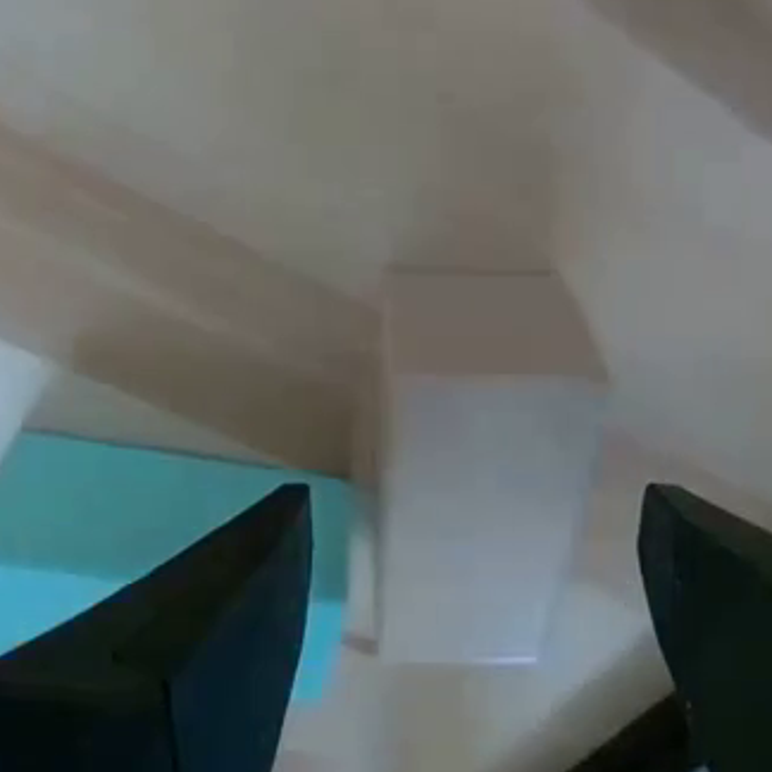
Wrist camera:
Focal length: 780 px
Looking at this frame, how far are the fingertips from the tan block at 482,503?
about 1.1 centimeters
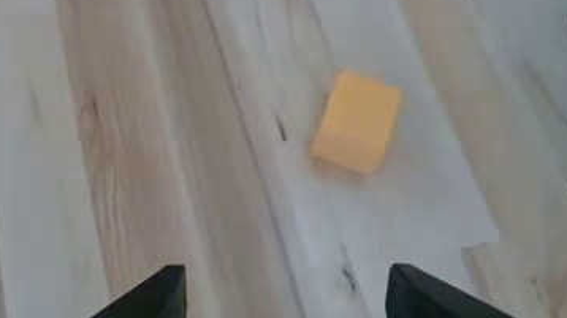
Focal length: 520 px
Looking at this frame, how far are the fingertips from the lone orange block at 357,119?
about 12.2 centimeters
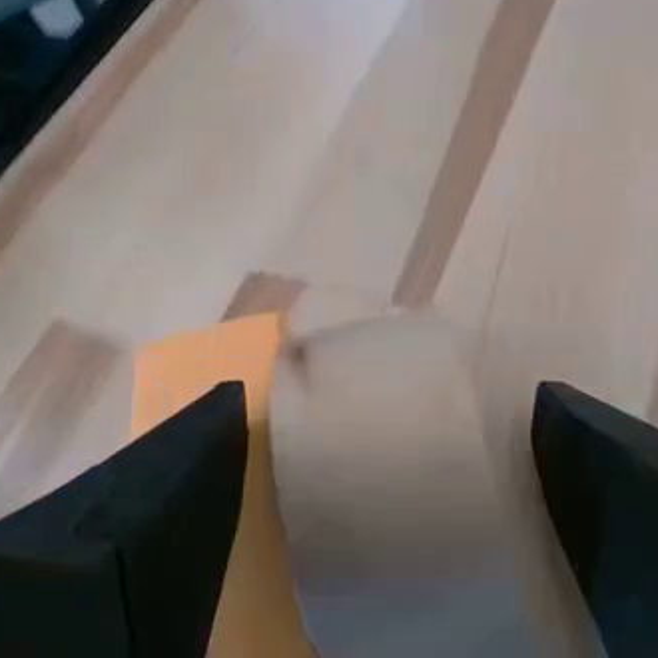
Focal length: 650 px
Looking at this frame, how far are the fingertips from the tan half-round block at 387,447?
about 1.3 centimeters
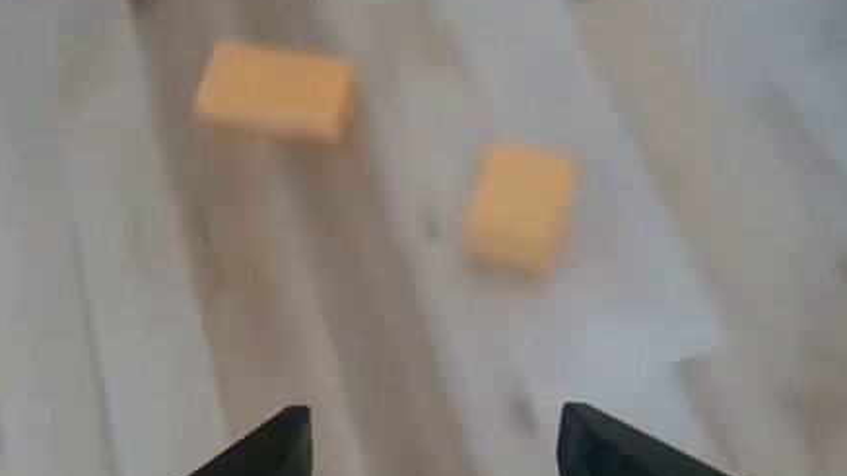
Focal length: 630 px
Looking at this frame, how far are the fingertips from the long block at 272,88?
about 18.3 centimeters
